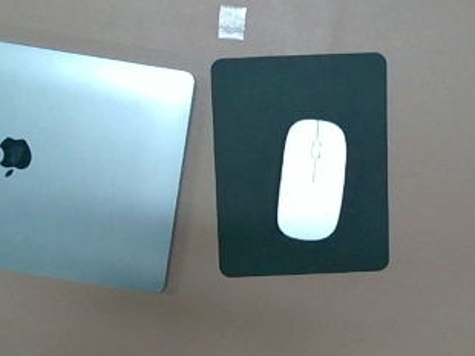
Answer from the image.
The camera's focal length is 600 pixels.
Query: So between the silver laptop and the white oval mouse, which one is the smaller item in reality?
Result: white oval mouse
Query: State whether the small pale scrap lies to the right or left of the silver laptop as seen in the image.
Result: right
Query: Across the image, toward the white oval mouse, which way does the silver laptop need to go? Left or right?
Result: right
Query: In image coordinates, must the white oval mouse move up or down to reach the small pale scrap?
Result: up
